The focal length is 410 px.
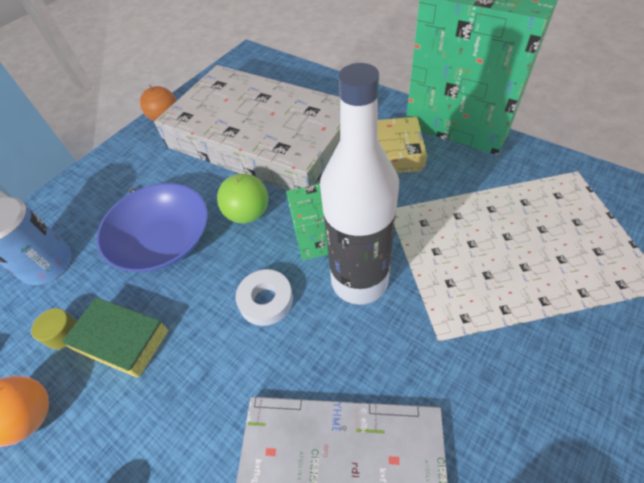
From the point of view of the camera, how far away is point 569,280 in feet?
1.723

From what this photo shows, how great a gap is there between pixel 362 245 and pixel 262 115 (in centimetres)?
36.0

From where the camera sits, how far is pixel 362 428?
43.2cm

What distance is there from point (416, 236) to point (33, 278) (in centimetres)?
53.4

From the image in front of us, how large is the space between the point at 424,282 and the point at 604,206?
29.2 centimetres

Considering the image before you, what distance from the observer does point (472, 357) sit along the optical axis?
47.9cm

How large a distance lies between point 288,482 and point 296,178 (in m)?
0.391

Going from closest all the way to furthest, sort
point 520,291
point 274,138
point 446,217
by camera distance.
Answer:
point 520,291 < point 446,217 < point 274,138

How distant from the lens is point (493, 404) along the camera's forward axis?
1.468 ft

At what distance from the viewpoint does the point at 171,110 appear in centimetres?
70.2

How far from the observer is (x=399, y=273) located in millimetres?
550

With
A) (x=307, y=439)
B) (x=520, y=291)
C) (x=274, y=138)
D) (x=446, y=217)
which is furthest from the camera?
(x=274, y=138)

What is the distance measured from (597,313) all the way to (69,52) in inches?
101.80

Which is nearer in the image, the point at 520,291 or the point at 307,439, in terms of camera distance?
the point at 307,439

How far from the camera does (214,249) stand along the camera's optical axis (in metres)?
0.596

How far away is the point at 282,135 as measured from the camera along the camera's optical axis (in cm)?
64.3

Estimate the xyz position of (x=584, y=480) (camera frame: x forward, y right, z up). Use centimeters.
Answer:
(40.2, 25.6, -23.3)

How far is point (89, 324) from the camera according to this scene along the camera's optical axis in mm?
507

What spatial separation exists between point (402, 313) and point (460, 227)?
6.38 inches

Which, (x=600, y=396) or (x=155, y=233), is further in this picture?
(x=155, y=233)

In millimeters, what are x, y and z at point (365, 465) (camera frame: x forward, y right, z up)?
(412, 43, -224)

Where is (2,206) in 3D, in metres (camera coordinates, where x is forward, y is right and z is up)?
(0.525, -0.406, 0.045)
